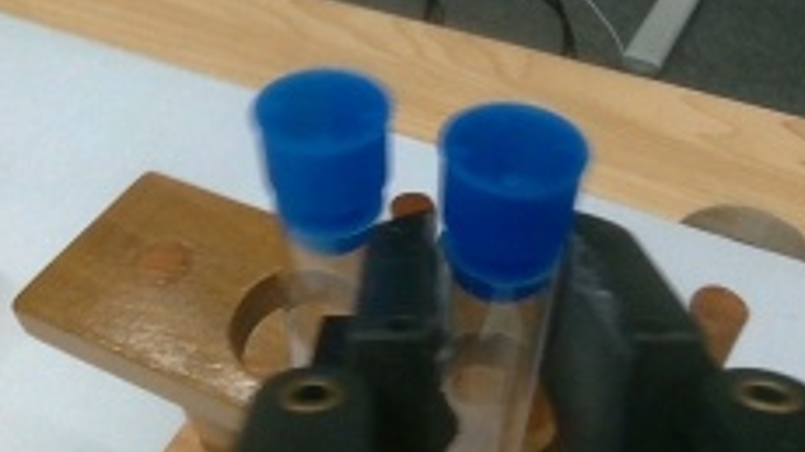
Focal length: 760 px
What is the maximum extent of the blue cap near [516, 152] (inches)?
0.7 in
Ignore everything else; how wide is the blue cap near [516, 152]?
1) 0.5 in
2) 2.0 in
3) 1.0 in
1
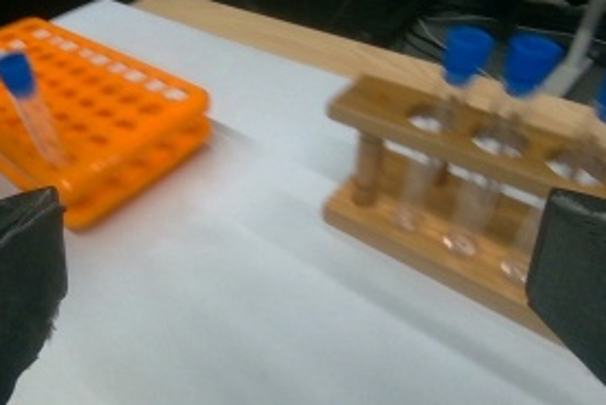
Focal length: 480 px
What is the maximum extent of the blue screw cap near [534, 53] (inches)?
0.9 in
